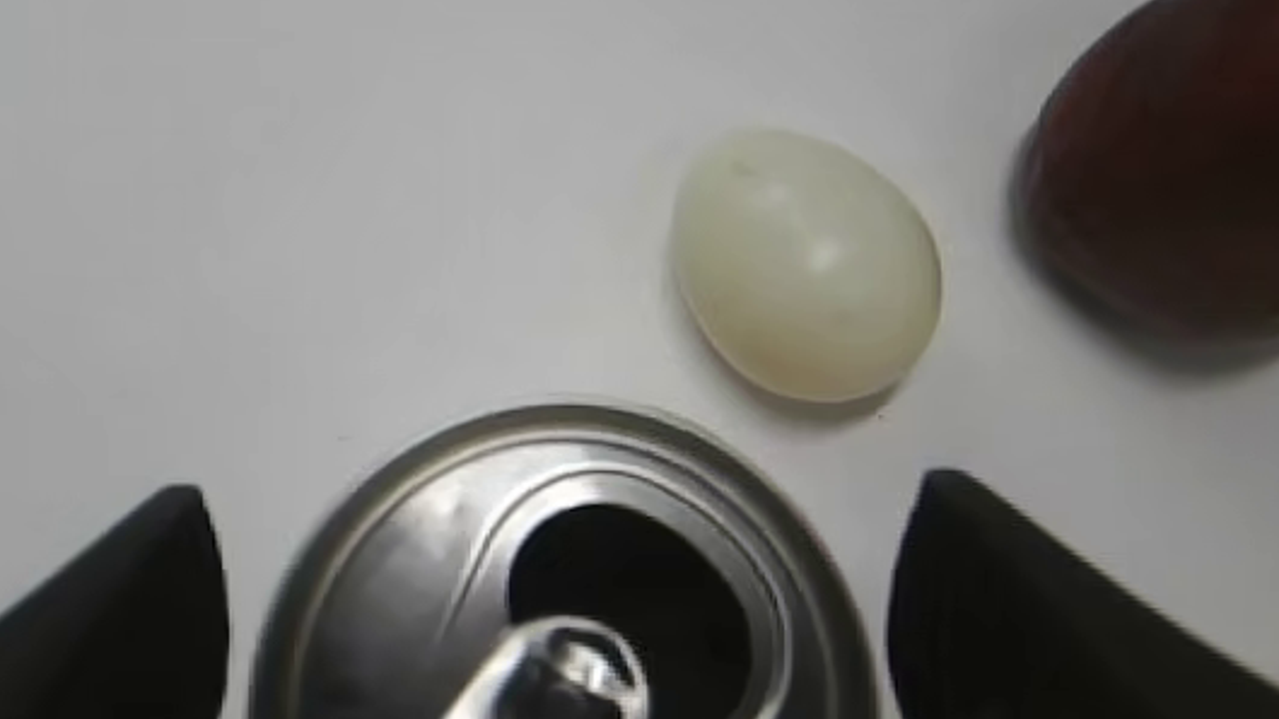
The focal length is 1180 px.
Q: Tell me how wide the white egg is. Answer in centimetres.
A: 5 centimeters
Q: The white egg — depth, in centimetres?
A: 19 centimeters
